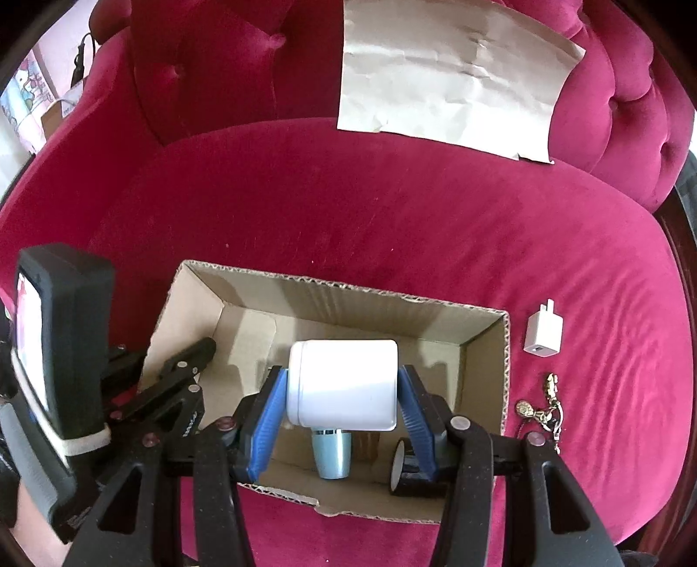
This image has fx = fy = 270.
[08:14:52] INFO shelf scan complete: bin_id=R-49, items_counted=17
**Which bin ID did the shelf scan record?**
R-49

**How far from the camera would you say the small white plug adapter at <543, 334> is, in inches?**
Around 6.5 inches

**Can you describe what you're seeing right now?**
My gripper is holding a white container over an open cardboard box with a few items in it, on a tufted red seat with a plug adapter, a metal clasp and a sheet of paper nearby.

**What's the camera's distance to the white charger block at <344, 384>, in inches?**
Around 4.5 inches

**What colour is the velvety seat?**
The seat is a deep pinkish red.

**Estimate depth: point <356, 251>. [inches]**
Around 8.9 inches

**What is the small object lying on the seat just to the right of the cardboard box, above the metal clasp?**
It is a white plug adapter with two prongs.

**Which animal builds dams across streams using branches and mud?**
The beaver

